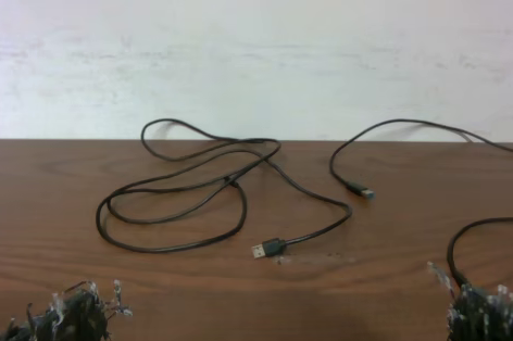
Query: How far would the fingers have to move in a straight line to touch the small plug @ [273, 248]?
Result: 10.3 inches
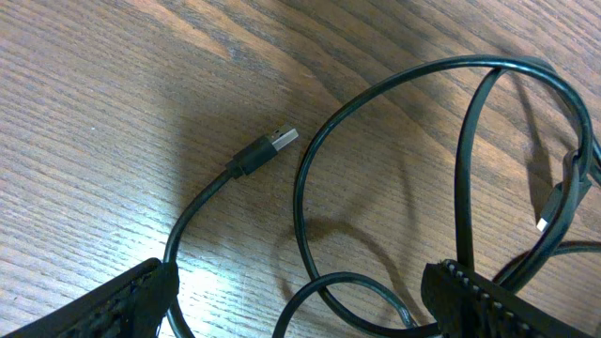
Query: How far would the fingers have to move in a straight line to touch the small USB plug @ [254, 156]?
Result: 2.6 inches
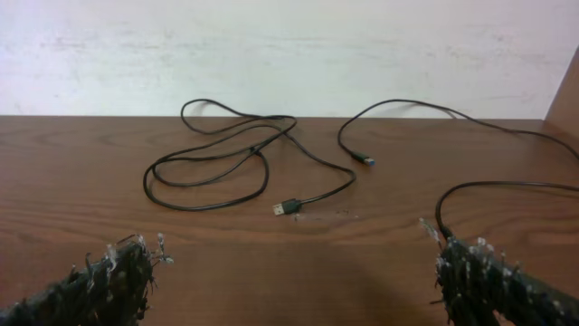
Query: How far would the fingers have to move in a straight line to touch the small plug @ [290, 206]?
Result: 10.4 inches
